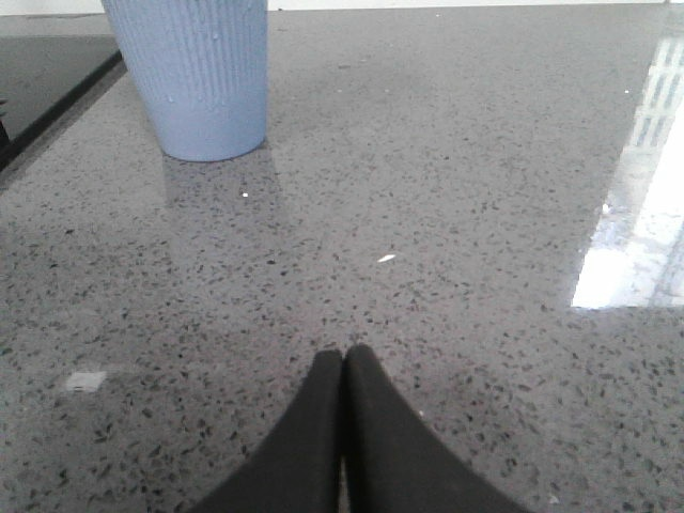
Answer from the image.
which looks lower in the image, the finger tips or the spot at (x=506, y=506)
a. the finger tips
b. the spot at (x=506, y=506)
b.

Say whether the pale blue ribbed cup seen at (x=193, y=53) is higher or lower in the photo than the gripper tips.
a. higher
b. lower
a.

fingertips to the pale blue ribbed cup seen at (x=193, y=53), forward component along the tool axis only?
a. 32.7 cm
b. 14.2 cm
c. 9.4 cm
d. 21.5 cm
b.

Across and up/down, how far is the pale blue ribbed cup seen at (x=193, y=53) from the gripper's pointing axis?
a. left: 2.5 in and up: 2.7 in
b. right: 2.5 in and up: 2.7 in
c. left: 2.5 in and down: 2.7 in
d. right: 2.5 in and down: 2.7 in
a.

